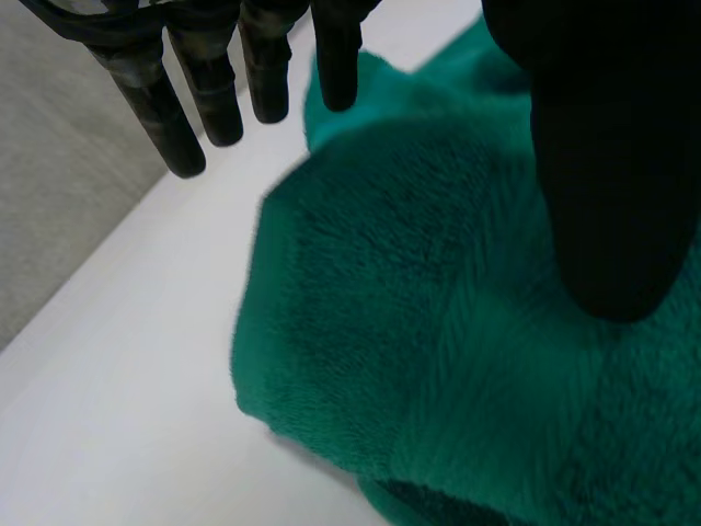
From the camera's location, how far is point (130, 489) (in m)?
0.300

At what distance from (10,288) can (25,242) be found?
0.191ft

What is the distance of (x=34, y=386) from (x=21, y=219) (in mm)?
214

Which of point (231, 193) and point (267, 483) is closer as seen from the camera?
point (267, 483)

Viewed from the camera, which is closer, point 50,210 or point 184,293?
point 184,293

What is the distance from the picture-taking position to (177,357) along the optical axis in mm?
370

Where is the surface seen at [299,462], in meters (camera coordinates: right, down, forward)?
(-0.033, 0.124, 0.271)

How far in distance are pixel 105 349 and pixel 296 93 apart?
15.64 inches

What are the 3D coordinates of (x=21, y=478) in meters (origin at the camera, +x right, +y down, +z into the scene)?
(-0.266, 0.171, 0.344)

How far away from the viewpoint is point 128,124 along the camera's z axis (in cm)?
58.2

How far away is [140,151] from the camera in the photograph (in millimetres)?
597

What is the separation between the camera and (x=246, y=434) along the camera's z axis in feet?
0.972

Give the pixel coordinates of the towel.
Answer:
(438, 330)

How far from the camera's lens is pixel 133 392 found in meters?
0.363

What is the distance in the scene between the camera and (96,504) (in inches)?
11.94

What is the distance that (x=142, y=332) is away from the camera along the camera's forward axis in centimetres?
41.0

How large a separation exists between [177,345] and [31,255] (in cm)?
29.5

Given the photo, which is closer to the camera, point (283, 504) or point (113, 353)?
point (283, 504)
